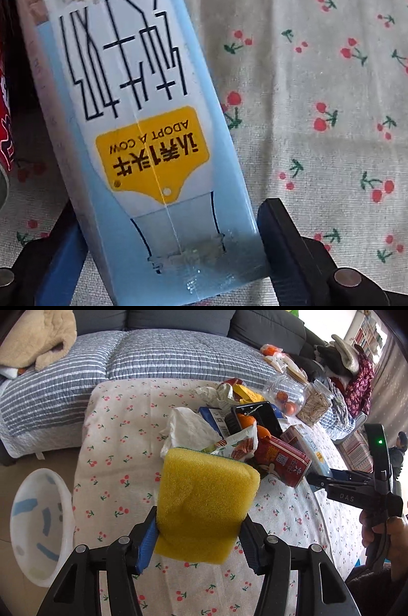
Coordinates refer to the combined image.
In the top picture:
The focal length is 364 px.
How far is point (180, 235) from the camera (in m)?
0.091
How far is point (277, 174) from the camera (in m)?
0.142
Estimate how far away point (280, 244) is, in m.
0.087
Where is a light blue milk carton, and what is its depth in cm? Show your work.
Location: (126, 72)
Endpoints: (52, 143), (214, 88)
Apparent size = √((214 - 52)² + (143 - 88)²) = 171 px
Real size ≈ 4.5 cm
Distance = focal length · real size / apparent size = 364 · 4.5 / 171 = 9.6 cm
